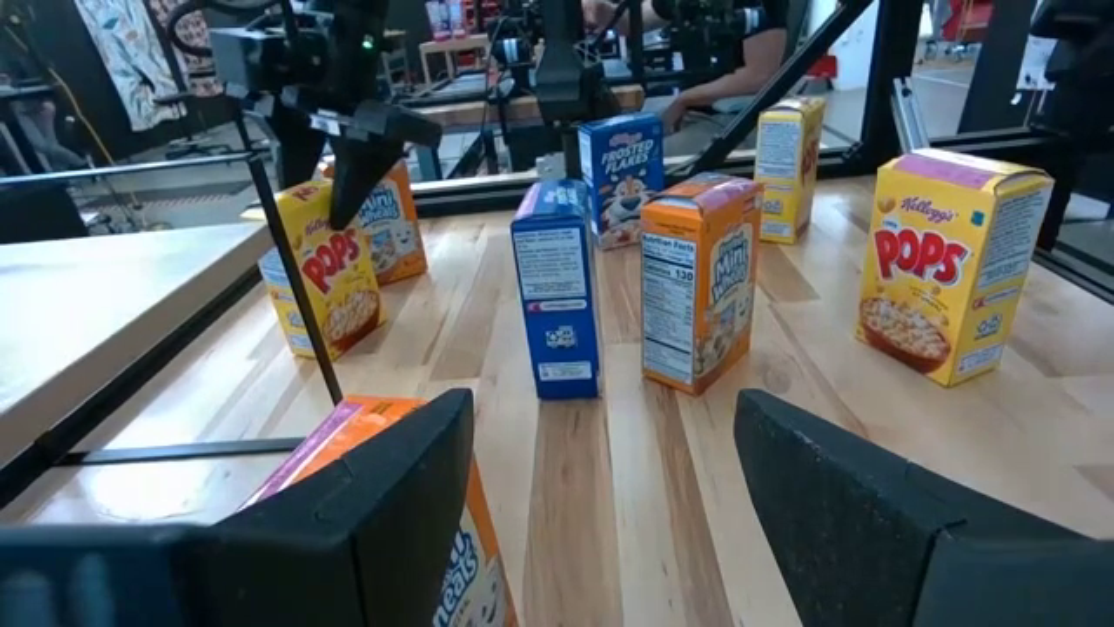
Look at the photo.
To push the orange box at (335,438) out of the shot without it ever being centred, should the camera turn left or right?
right
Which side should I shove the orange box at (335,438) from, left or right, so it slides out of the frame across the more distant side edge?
left
